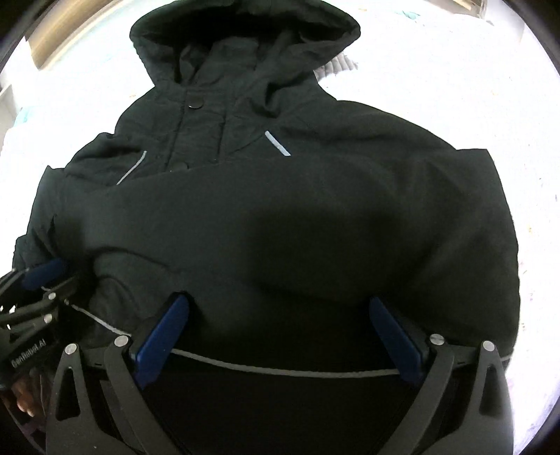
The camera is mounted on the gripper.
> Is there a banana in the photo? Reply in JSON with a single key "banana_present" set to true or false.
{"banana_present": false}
> distance from camera to the point at x=280, y=369? A rough figure will do.
It's 0.10 m away.
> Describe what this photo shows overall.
A dark garment with a raised collar lies on a pale surface, with its fabric partly folded over. Gripper parts with blue tips reach in from the lower part of the view. Thin light lines run across parts of the fabric.
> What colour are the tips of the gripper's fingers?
The tips are blue.
